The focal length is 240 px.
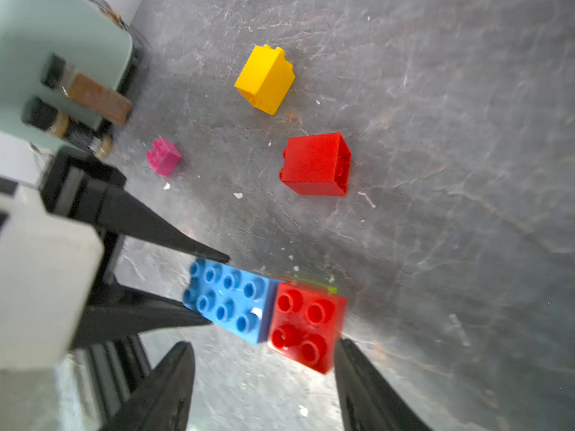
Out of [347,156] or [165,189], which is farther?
[165,189]

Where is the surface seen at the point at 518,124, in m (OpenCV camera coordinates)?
(0.126, -0.047, 0.147)

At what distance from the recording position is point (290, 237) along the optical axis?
196 millimetres

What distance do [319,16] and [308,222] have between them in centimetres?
18.3

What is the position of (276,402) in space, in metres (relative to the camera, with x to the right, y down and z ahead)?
(-0.009, 0.126, 0.174)

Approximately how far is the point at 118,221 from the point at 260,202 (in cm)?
11.9

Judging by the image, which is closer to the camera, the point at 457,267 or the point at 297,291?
the point at 297,291

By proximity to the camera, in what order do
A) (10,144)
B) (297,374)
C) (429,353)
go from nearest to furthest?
1. (429,353)
2. (297,374)
3. (10,144)

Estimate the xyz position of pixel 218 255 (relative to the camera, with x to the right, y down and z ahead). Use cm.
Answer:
(-4.5, 2.4, 15.1)

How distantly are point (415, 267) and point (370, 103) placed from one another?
11.4 cm

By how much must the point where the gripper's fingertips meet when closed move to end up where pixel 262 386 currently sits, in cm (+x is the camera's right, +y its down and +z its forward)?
(-1.0, 7.0, 8.6)

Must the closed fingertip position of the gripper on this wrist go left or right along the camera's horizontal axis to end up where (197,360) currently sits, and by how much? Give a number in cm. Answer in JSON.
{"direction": "left", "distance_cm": 2.1}

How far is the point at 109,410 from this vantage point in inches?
9.86

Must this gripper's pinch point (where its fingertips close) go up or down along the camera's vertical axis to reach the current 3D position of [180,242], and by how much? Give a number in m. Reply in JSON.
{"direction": "up", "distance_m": 0.036}

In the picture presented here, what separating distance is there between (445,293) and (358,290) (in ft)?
0.153

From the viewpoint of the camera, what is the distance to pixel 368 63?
196mm

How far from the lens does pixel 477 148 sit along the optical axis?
0.153 metres

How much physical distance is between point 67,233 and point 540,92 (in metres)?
0.221

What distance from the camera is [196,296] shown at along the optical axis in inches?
5.79

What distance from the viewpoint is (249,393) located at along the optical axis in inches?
7.25

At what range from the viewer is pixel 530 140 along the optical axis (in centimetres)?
14.3

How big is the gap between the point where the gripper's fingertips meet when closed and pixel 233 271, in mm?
53

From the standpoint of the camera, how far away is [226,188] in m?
0.239

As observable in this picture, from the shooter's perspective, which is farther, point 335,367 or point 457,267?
point 457,267

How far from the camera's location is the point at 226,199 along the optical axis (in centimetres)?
23.6

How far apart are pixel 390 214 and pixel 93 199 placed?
0.571 ft

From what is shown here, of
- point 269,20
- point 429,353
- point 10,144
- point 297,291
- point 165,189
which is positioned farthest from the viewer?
point 10,144
